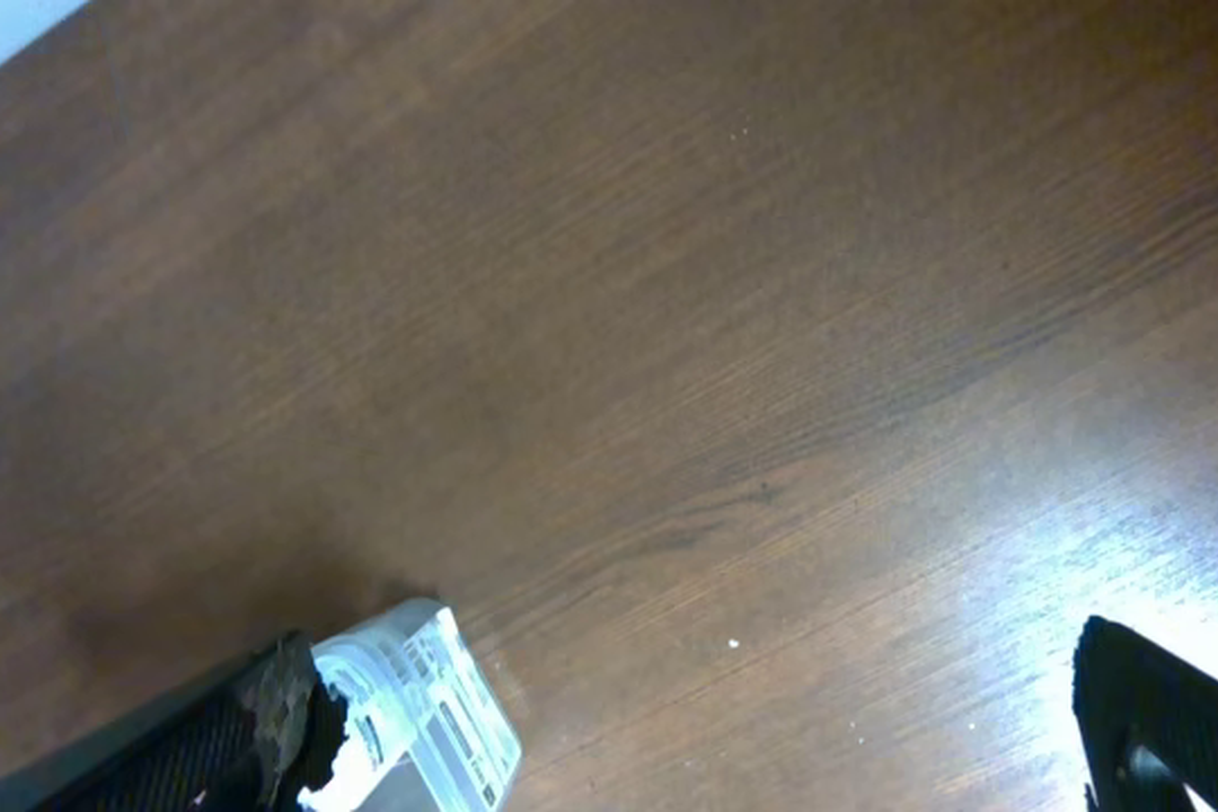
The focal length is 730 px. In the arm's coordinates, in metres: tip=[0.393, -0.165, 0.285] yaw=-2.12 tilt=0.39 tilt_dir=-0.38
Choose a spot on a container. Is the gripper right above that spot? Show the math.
Container: at (431, 754)
Going straight down, the gripper lands at: (709, 443)
Error right in the picture ≈ -0.118 m
Error up in the picture ≈ -0.131 m
Picture right, in the arm's axes = (cos(yaw), sin(yaw)) = (cos(-2.12), sin(-2.12)) = (-0.522, -0.853)
Picture up, in the arm's axes = (-sin(yaw), cos(yaw)) = (0.853, -0.522)
Move = error right × picture right + error up × picture up = -0.118 × (-0.522, -0.853) + (-0.131) × (0.853, -0.522) = (-0.050, 0.169) m
Target = tip + move = (0.393, -0.165) + (-0.050, 0.169) = (0.343, 0.004) m
Length of the move = √((-0.050)² + 0.169²) = 0.176 m
Lined up (within 0.02 m)? 0.176 ≥ 0.02, so no
